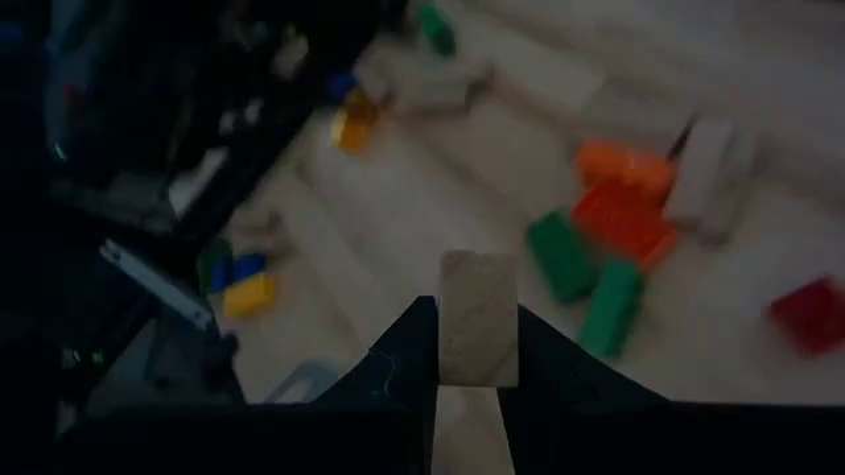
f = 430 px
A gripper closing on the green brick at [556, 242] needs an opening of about 36 mm.
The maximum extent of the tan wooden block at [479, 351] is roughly 24 mm.
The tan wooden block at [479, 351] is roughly 14 mm across.
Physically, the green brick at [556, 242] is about 63 mm in length.
